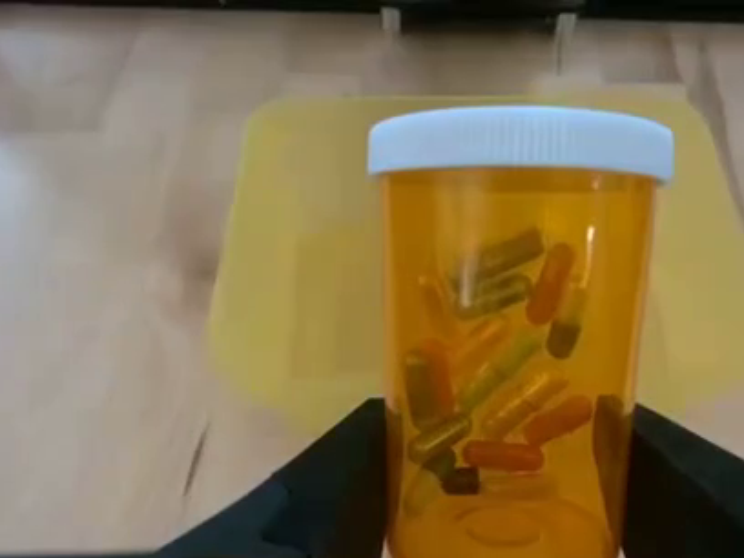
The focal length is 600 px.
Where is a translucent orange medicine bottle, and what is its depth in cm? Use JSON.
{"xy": [518, 365], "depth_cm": 7.6}
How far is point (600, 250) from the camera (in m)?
0.075
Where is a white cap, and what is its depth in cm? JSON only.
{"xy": [520, 141], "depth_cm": 7.0}
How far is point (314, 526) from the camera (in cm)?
6.2
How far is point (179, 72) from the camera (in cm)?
32.6
